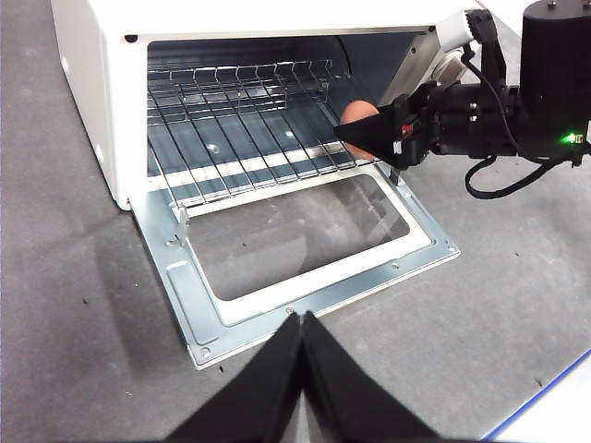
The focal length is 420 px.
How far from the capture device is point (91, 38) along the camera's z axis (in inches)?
10.49

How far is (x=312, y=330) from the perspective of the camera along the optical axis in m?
0.104

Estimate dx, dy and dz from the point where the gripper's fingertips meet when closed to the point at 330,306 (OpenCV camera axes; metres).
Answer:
(0.026, 0.052, 0.281)

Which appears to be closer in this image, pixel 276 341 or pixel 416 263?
pixel 276 341

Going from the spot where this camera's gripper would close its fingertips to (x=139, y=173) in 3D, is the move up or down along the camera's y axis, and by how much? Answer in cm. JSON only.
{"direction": "up", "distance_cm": 7.0}

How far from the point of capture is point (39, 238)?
0.362 meters

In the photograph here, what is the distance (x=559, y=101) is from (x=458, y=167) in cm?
31.0

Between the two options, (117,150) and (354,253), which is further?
(354,253)

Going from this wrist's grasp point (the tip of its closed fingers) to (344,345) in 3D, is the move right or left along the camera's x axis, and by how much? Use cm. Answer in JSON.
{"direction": "right", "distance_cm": 3.8}

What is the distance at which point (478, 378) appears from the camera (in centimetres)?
41.1

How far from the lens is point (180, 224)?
385 mm

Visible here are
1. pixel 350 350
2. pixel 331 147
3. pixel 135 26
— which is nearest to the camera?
pixel 135 26

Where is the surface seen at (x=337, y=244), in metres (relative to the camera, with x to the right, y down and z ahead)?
(0.038, 0.024, 0.456)

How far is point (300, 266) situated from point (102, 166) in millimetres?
206

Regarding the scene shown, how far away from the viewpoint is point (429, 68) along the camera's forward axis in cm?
42.3

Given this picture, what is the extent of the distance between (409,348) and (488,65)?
0.262 m

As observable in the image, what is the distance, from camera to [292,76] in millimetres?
561

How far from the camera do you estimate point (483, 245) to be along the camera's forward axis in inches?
20.63

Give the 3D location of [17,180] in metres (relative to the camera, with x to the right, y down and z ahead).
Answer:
(-0.262, -0.038, 0.387)

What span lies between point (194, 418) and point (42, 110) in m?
0.473

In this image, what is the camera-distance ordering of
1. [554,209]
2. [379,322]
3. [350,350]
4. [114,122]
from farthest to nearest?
[554,209] > [379,322] > [350,350] > [114,122]

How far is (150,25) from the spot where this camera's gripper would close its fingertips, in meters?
0.209

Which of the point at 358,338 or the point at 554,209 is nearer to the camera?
the point at 358,338

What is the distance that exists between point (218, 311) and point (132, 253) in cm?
9.5

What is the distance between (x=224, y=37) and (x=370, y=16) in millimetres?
124

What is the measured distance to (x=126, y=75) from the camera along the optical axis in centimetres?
26.1

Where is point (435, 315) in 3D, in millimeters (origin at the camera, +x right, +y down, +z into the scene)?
(139, 98, 440)
